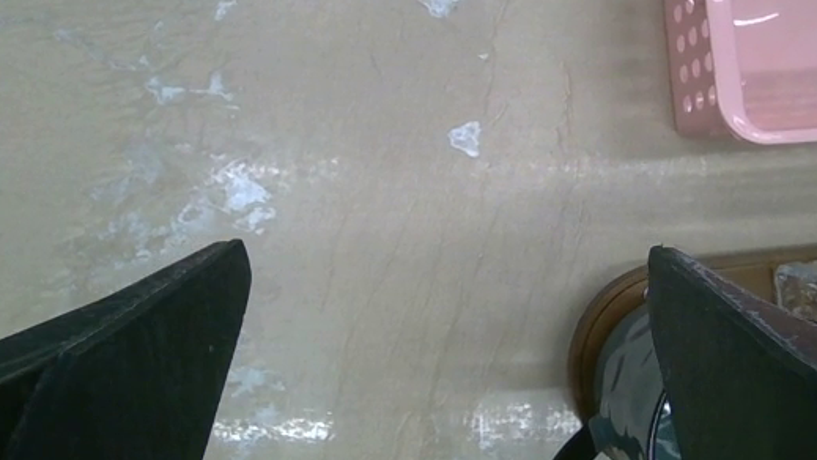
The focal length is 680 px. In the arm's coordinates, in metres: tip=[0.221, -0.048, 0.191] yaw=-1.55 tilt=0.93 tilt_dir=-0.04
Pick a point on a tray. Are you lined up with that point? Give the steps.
Tray: pixel (597, 317)
Going straight down, the gripper lands at: (430, 229)
Error right in the image ≈ 0.077 m
Error up in the image ≈ -0.041 m
Image right, in the arm's axes = (cos(yaw), sin(yaw)) = (cos(-1.55), sin(-1.55)) = (0.021, -1.000)
Image up, in the arm's axes = (-sin(yaw), cos(yaw)) = (1.000, 0.021)
Move = error right × image right + error up × image up = 0.077 × (0.021, -1.000) + (-0.041) × (1.000, 0.021) = (-0.039, -0.078) m
New position = tip + move = (0.221, -0.048) + (-0.039, -0.078) = (0.182, -0.126) m
Length of the move = √((-0.039)² + (-0.078)²) = 0.087 m
Lined up (within 0.02 m)? 0.087 ≥ 0.02, so no
